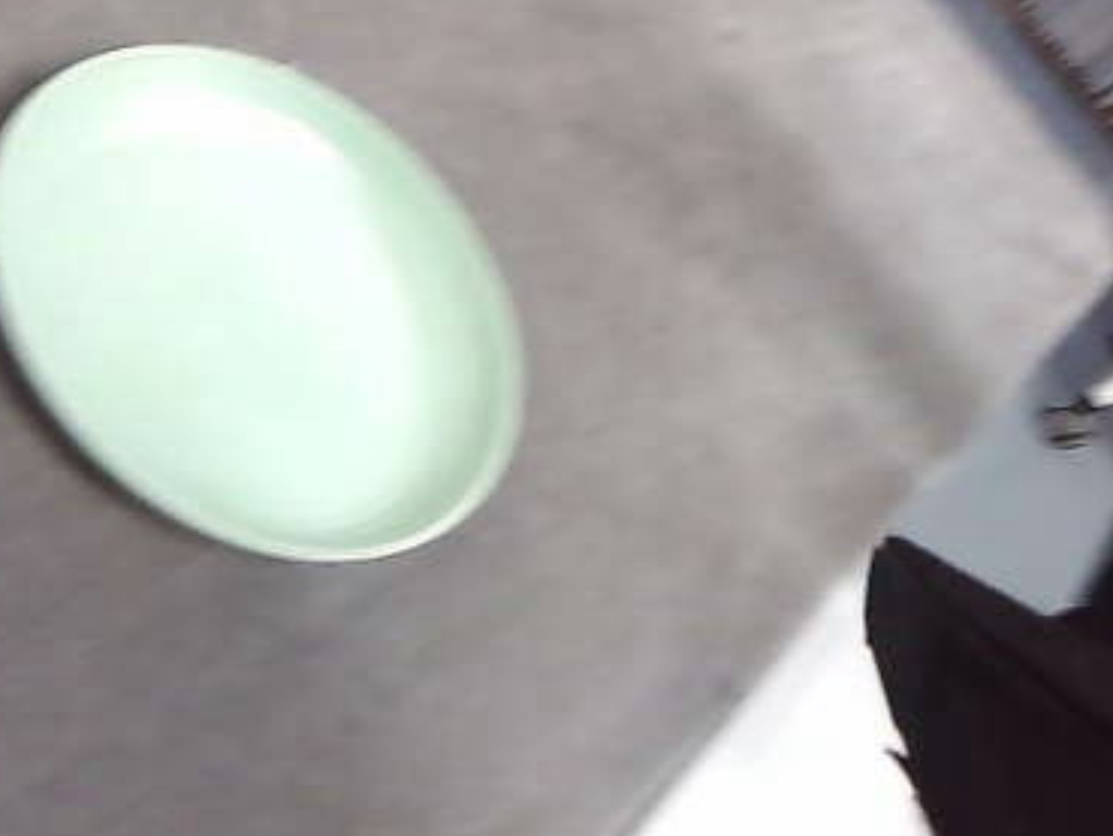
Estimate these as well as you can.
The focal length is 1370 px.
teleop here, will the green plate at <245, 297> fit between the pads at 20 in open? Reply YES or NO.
YES.
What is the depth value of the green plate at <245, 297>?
About 19.0 in.
